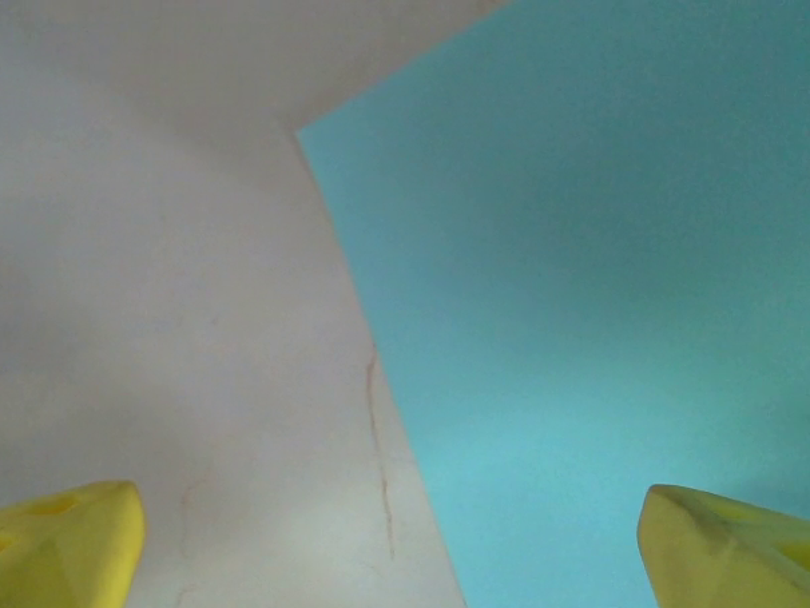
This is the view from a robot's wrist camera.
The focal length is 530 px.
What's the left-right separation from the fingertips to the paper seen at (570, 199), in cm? 3.8 cm to the right
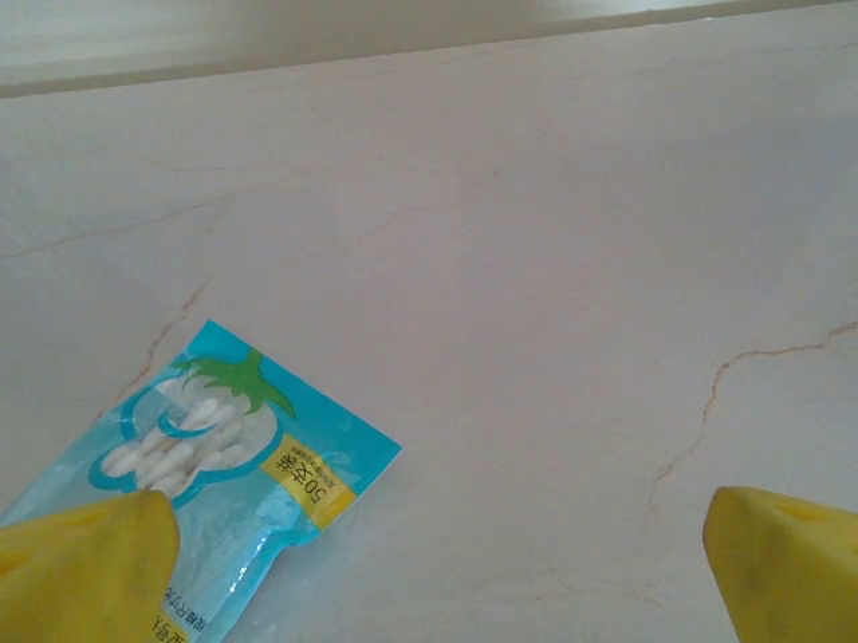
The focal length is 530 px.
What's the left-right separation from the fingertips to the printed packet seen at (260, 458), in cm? 5.2 cm to the left
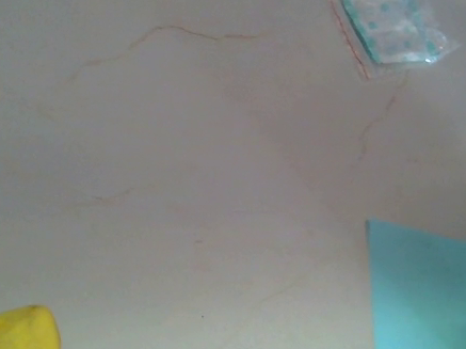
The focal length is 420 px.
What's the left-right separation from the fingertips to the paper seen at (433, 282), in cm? 11.5 cm to the right
